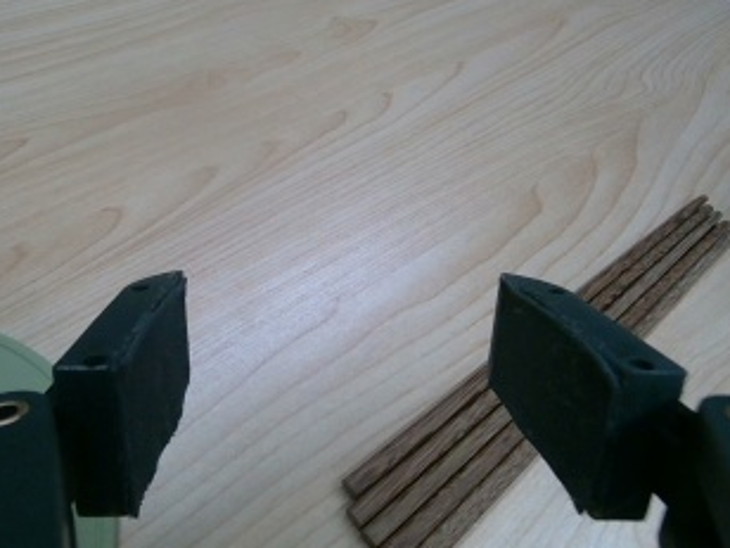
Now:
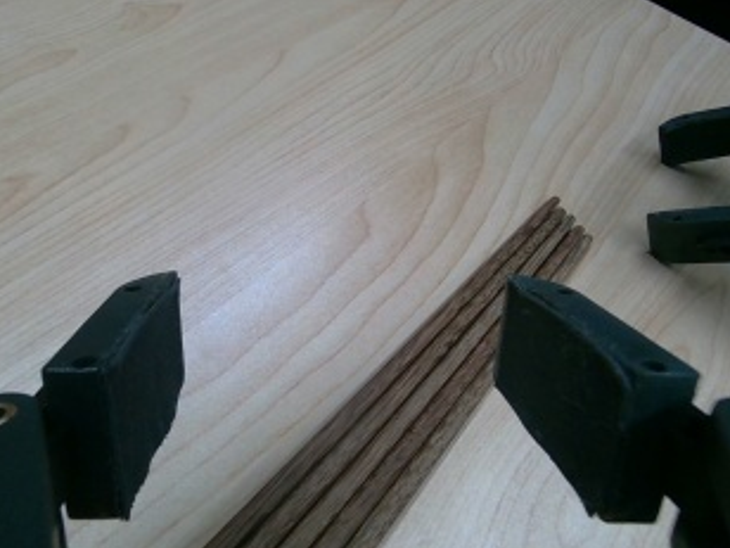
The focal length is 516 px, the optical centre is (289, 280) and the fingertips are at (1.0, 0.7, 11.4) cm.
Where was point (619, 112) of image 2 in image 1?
out of view
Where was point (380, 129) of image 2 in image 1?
[546, 130]
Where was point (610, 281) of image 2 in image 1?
out of view
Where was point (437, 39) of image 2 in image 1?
[592, 59]
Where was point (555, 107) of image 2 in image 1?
[702, 124]
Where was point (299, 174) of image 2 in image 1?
[483, 158]
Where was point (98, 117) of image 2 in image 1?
[323, 103]
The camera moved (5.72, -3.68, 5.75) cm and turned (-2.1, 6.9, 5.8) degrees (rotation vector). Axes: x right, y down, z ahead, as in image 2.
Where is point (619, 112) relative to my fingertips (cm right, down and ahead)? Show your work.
Same point in image 1: out of view, so can't triangulate
Estimated depth ≈ 28.6 cm
Right of the camera ≈ 18.5 cm
Down from the camera ≈ -9.4 cm
Offset = (right, down, depth) - fingertips = (18.5, -9.4, 28.6) - (1.0, 0.7, 11.4) = (17.5, -10.1, 17.2) cm
Would the fingertips close on that exact spot? no
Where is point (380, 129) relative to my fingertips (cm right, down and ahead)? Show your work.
Same point in image 1: (546, 130)
Lens distortion: small
Without the rotation = (546, 130) rotated by (2.1, -6.9, -5.8) degrees = (459, 96)
Parallax in x = 459 - 380 = 79 px
Pixels from centre = 459 - 289 = 170 px
Depth = (focal length · move right - pixels from centre · move ahead) / parallax = (516 · 5.72 - 170 · 5.75) / 79 = (2951.52 - 977.5) / 79 = 1974.02 / 79 = 25.0 cm
Right of the camera = (x - centre x) · depth / focal length = (380 - 289) · 25.0 / 516 = 4.4 cm
Down from the camera = (y - centre y) · depth / focal length = (129 - 280) · 25.0 / 516 = -7.3 cm
Offset = (right, down, depth) - fingertips = (4.4, -7.3, 25.0) - (1.0, 0.7, 11.4) = (3.4, -8.0, 13.6) cm
Would the fingertips close on that exact spot? no
